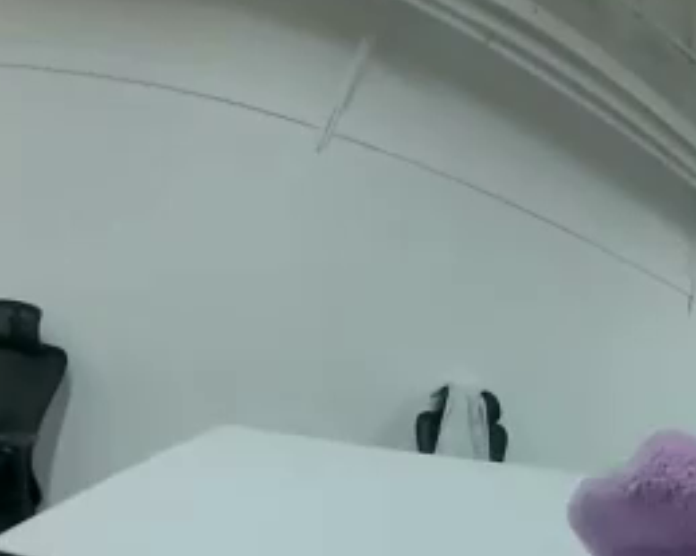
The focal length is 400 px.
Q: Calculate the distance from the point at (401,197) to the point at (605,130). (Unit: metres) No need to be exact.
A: Roughly 1.5m.
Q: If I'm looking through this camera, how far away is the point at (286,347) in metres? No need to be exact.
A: Roughly 1.8m.
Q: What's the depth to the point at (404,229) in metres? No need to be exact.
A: Roughly 2.0m.
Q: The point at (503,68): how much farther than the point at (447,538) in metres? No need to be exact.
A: Roughly 2.2m.
